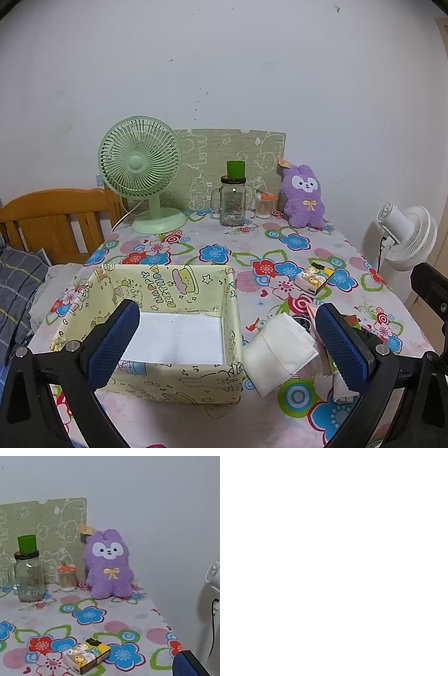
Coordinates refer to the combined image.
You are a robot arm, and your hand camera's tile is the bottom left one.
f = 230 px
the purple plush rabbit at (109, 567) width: 5 inches
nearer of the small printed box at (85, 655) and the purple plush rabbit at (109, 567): The small printed box
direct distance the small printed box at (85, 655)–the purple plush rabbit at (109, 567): 13 inches
